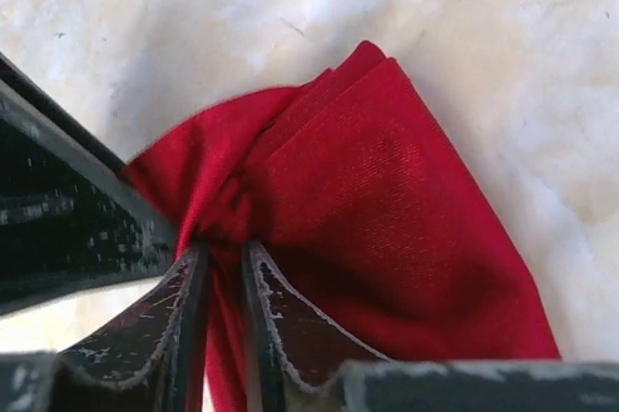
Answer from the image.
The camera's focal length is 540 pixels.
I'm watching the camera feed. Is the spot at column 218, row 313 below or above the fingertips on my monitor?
below

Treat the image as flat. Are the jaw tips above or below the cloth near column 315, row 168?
below

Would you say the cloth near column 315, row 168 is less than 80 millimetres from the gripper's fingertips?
yes

